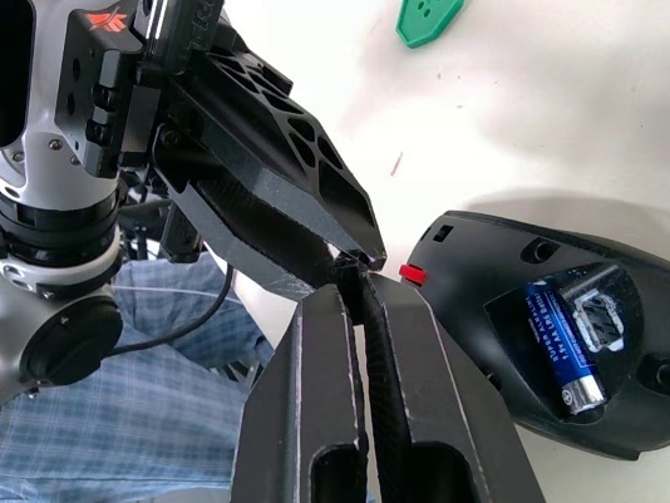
**What is the longest measurement of the blue battery?**
37 mm.

**How far off is the flat green disc from the blue battery?**
195 mm.

**Which one is less deep in the scene, the blue battery or the flat green disc?**
The blue battery.

